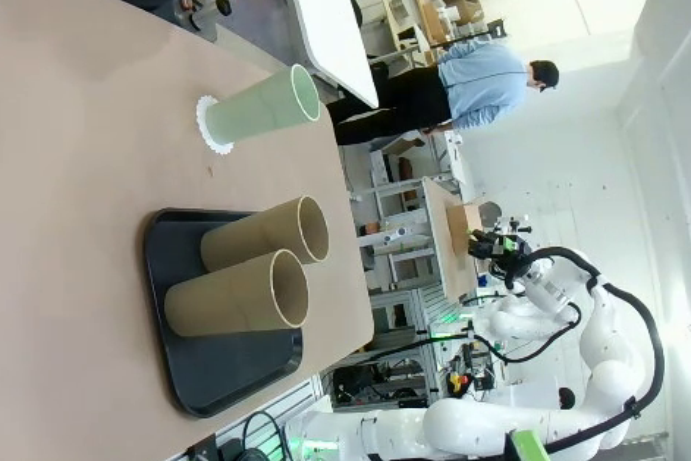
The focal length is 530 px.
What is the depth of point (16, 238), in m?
0.44
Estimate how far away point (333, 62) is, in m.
1.41
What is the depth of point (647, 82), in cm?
341.5
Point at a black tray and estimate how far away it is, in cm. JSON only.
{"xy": [214, 370], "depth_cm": 68.1}
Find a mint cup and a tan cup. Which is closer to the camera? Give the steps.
Mint cup: pixel (280, 102), depth: about 69.5 cm
Tan cup: pixel (257, 294), depth: about 54.9 cm
Depths: 54.9 < 69.5
Answer: tan cup
